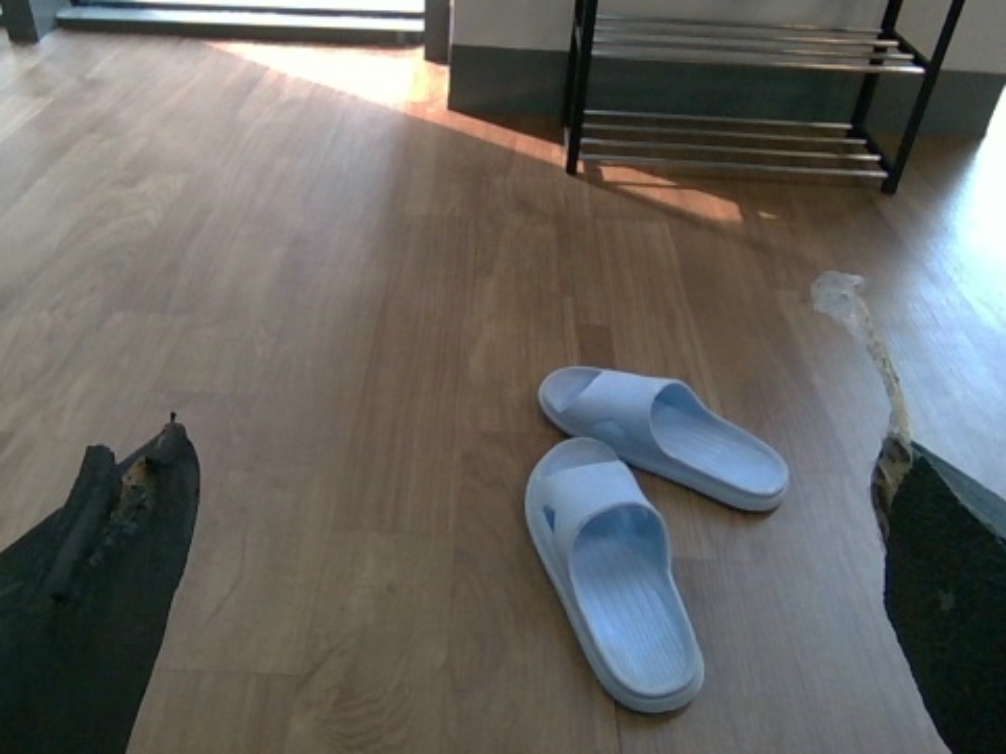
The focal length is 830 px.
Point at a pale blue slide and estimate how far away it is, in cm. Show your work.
Pixel: (600, 538)
Opposite edges: (558, 444), (679, 708)
Size in the image = sqrt((679 - 558)^2 + (708 - 444)^2) = 290 px
Real size: about 22.8 cm
Depth = focal length * real size / size in the image = 830 * 22.8 / 290 = 65.3 cm
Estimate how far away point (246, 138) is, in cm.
138.3
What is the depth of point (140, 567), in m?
0.083
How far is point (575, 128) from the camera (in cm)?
127.2
